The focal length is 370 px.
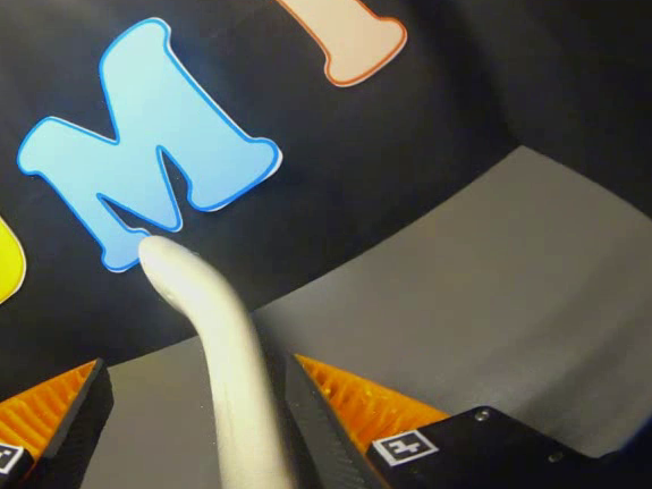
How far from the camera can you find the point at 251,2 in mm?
414

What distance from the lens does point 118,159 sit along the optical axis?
1.465 feet

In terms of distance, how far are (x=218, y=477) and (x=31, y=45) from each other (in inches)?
25.49

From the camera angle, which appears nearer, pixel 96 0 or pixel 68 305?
pixel 96 0

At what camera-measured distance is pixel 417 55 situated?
0.509m

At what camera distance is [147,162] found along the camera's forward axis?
459mm

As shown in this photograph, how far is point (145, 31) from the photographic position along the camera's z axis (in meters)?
0.386

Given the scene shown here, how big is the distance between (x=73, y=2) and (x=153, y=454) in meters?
0.653

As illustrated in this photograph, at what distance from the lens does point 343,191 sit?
1.813 feet

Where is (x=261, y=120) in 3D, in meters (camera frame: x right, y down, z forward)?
(-0.082, -0.194, 0.481)

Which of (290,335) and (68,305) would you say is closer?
(290,335)

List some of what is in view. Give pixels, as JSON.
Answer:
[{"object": "black booth wall", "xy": [476, 10]}, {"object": "grey counter", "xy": [533, 317]}]

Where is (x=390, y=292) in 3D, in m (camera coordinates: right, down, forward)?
(0.049, 0.039, 0.268)

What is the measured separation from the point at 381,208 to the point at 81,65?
0.516 metres

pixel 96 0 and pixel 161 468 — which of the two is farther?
pixel 96 0

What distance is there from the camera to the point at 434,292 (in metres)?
0.249

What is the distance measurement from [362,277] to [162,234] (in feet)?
1.126

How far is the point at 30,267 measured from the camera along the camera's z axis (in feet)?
1.551
